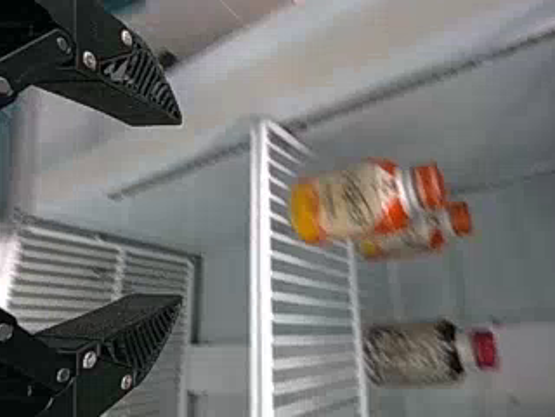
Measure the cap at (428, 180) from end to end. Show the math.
True span ≈ 3.4 cm
Edges: (425, 165), (434, 208)
Span in pixels = √((434 − 425)² + (208 − 165)²) = 44 px
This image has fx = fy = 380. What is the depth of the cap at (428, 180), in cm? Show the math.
Depth = focal length × true span / span in pixels = 380 × 3.4 / 44 = 29.4 cm
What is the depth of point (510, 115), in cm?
37.4
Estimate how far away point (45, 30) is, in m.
0.11
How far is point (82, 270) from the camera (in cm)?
62.2
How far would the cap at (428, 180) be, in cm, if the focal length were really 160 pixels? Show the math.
Depth = focal length × true span / span in pixels = 160 × 3.4 / 44 = 12.4 cm
